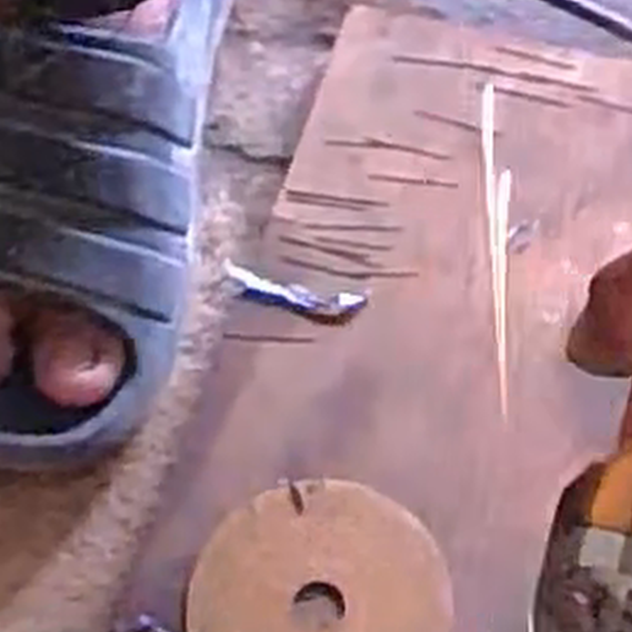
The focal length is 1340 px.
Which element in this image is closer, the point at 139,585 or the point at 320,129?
the point at 139,585

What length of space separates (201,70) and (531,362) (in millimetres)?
162

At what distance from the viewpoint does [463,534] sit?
414 millimetres

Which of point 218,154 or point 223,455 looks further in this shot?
point 218,154

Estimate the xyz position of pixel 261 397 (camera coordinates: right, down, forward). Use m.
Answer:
(-0.018, 0.027, 0.442)

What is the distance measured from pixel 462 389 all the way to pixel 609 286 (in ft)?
0.456

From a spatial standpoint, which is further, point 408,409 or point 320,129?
point 320,129

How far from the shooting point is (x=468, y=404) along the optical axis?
1.423 ft

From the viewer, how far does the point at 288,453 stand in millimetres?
433

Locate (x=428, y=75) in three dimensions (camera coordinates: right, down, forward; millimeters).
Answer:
(41, -88, 492)

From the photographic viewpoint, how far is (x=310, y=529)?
415 millimetres

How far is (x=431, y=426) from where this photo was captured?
0.433 m

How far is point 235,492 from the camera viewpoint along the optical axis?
425 millimetres

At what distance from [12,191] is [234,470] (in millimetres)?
113

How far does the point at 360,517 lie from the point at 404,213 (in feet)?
0.364

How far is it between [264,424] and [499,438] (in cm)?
7.7

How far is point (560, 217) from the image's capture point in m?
0.456

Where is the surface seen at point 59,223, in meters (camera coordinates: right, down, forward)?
(-0.081, -0.029, 0.432)

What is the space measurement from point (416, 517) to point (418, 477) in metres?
0.014

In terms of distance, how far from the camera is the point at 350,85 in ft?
1.618

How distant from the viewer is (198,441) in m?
0.444
